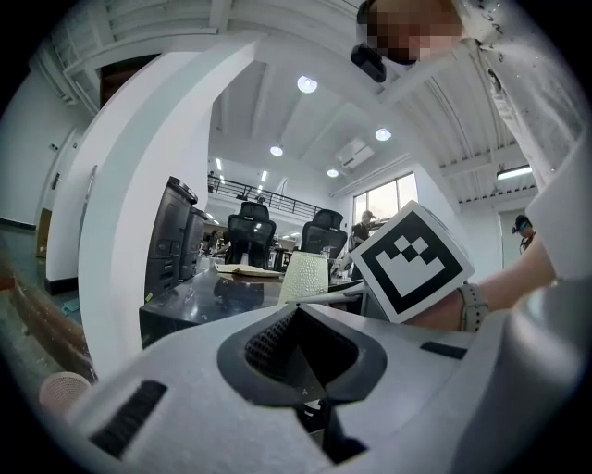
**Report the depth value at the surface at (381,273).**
The surface at (381,273) has a depth from the camera of 0.3 feet.

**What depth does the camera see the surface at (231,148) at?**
The z-distance from the camera to the surface at (231,148) is 15.7 feet.

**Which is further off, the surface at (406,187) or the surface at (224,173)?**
Of the surface at (406,187) and the surface at (224,173), the one sitting further away is the surface at (224,173).

